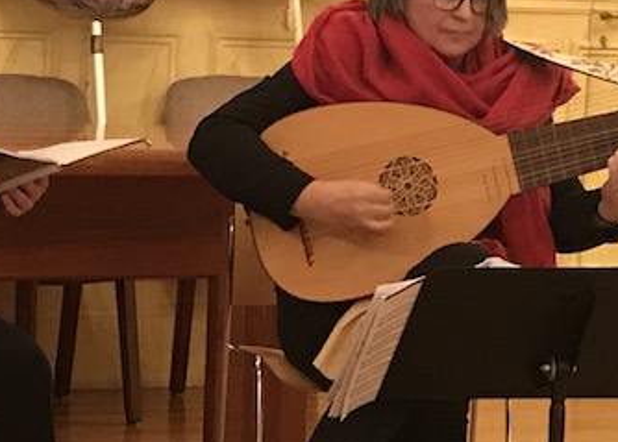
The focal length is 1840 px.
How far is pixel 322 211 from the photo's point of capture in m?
2.79

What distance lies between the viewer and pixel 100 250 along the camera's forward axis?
365cm

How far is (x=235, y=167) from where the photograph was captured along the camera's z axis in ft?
9.46

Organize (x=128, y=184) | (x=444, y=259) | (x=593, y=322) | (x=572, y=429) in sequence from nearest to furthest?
1. (x=593, y=322)
2. (x=444, y=259)
3. (x=128, y=184)
4. (x=572, y=429)

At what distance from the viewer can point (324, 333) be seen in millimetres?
2847

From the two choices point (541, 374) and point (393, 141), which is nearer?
point (541, 374)

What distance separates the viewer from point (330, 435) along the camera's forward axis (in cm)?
258

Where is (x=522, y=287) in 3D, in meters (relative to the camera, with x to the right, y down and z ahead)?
(0.25, 0.08, 2.15)

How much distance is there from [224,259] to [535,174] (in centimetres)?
82

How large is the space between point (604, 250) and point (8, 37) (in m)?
1.98

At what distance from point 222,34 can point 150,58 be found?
0.76 feet

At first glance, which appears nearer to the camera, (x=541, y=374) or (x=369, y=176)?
(x=541, y=374)

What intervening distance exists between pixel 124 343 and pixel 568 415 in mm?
1202

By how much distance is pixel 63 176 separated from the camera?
11.7 feet

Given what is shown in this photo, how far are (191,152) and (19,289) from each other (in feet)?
5.97

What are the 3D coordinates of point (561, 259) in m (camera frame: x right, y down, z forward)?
(0.80, 0.12, 5.88)

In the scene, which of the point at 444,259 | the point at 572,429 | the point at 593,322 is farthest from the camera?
the point at 572,429

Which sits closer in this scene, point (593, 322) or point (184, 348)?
point (593, 322)

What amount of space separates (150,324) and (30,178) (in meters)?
2.82

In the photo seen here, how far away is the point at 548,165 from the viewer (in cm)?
278

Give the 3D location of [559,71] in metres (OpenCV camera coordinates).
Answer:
(0.40, -0.24, 2.97)

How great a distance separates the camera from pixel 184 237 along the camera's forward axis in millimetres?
3732

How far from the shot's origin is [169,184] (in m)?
3.70
